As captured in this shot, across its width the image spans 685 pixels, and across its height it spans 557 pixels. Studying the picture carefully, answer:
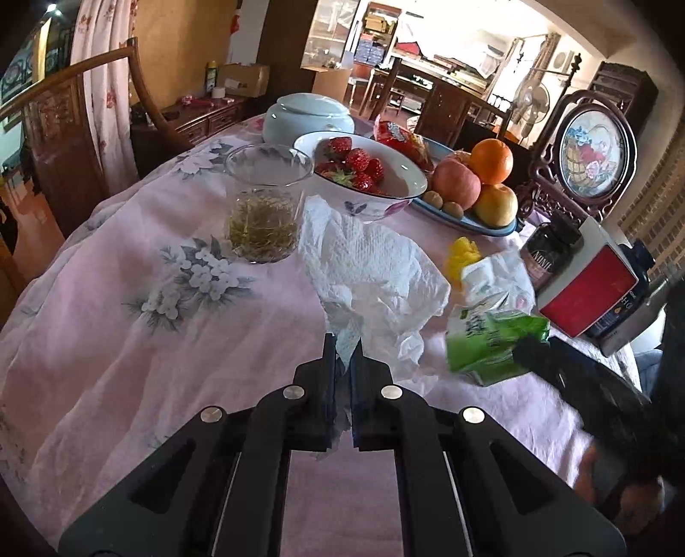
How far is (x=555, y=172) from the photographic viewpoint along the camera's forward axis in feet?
1.161

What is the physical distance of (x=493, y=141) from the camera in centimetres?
31.3

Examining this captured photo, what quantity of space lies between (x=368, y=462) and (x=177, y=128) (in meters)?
1.621

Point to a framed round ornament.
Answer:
(595, 159)

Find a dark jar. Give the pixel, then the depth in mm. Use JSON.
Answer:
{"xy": [548, 253], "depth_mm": 266}

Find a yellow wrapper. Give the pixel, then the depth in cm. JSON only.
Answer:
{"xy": [462, 255], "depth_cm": 26.0}

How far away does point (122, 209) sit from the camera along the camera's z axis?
0.185m

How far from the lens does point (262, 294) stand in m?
0.202

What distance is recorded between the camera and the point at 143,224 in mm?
195

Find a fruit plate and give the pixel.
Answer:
[479, 226]

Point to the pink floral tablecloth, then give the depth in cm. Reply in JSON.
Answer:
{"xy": [150, 342], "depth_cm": 14.8}

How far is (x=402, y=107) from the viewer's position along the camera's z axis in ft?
11.750

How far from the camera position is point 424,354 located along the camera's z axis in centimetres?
20.4

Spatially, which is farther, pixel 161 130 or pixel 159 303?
pixel 161 130

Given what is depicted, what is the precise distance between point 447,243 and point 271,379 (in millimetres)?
260

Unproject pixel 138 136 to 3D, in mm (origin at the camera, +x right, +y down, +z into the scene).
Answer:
(-1194, -805, 1031)

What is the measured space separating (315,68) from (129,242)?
2286mm

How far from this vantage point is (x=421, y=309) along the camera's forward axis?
132 millimetres

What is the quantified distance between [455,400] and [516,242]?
32.2 centimetres

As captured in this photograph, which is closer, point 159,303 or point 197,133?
point 159,303

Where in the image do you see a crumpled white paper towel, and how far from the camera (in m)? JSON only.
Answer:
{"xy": [377, 275], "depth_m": 0.120}

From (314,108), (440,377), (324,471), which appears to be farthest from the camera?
(314,108)

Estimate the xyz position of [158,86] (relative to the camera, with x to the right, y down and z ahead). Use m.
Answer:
(-1.217, -1.238, 1.070)
